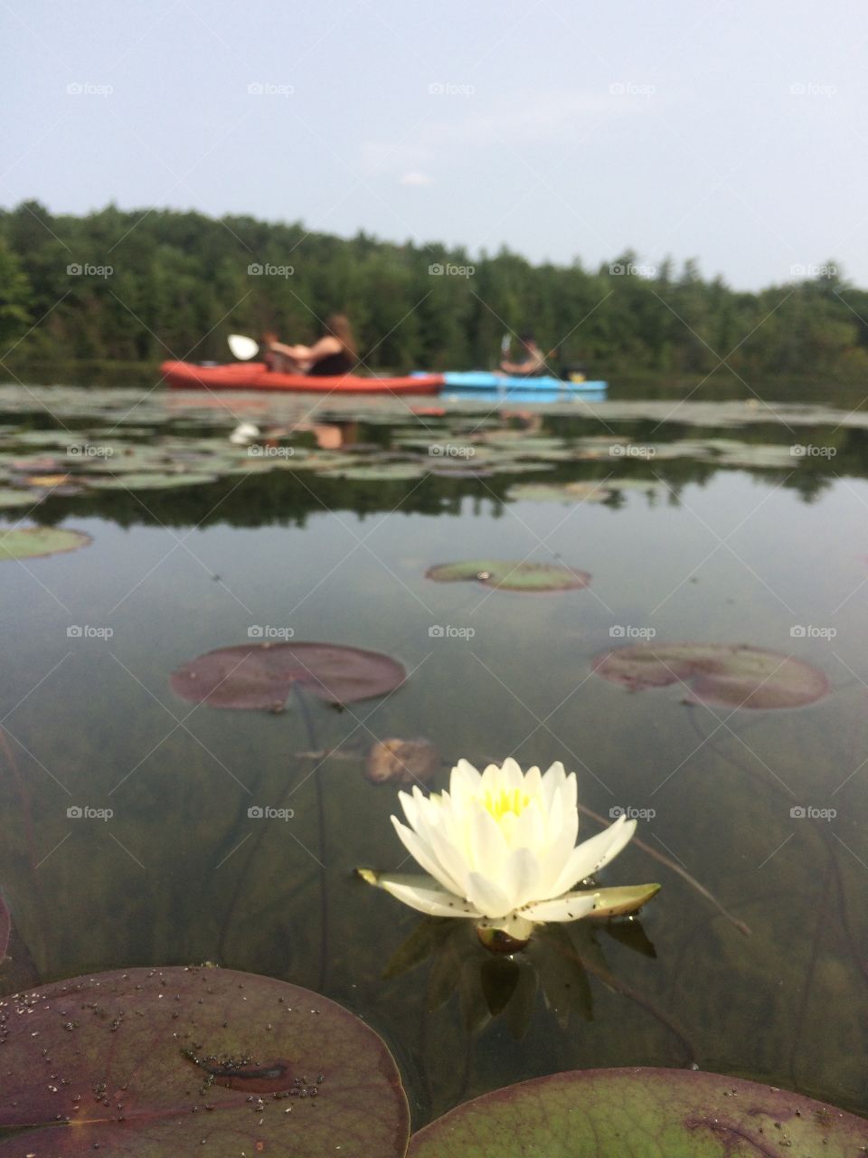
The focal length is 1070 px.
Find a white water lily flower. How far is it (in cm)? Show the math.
Pixel: (504, 851)
Edges: (400, 840), (655, 886)
Span in the image = √((655 - 400)² + (886 - 840)²) = 259 px
Physical span ≈ 10.9 cm
Distance from the camera = focal length × physical span / span in the image = 1070 × 10.9 / 259 = 45.0 cm
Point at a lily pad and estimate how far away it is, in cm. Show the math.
Pixel: (284, 670)
Edges: (173, 680), (404, 670)
Span in the image = √((404 - 173)² + (680 - 670)²) = 231 px
Physical span ≈ 15.0 cm
Distance from the camera = focal length × physical span / span in the image = 1070 × 15.0 / 231 = 69.5 cm
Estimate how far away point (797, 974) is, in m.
0.45
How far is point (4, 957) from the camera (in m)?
0.44
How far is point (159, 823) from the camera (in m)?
0.54
